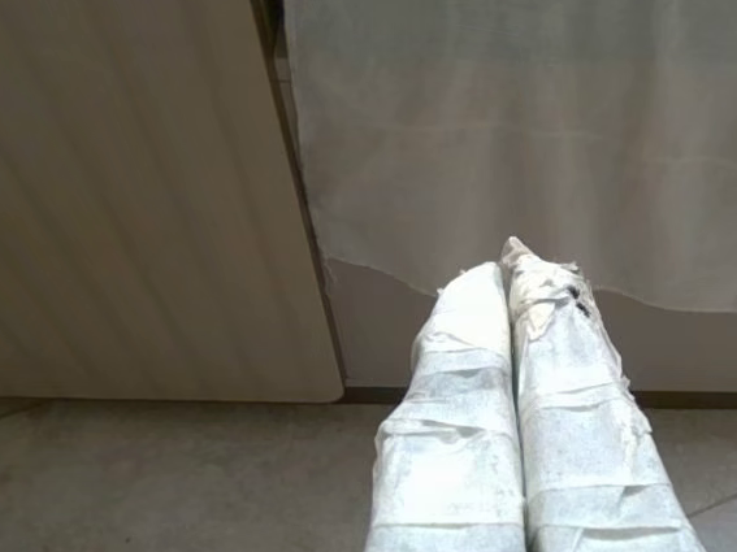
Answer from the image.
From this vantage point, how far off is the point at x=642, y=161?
0.459 metres
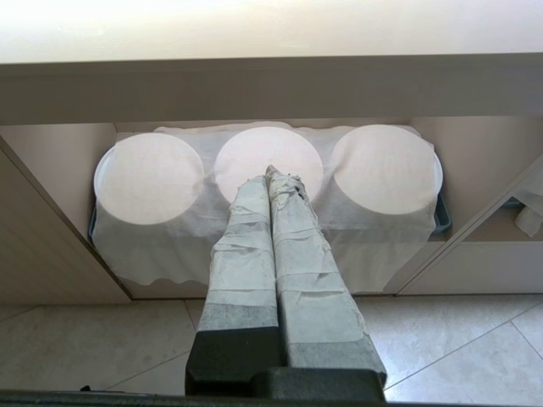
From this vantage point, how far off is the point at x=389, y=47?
0.391 metres
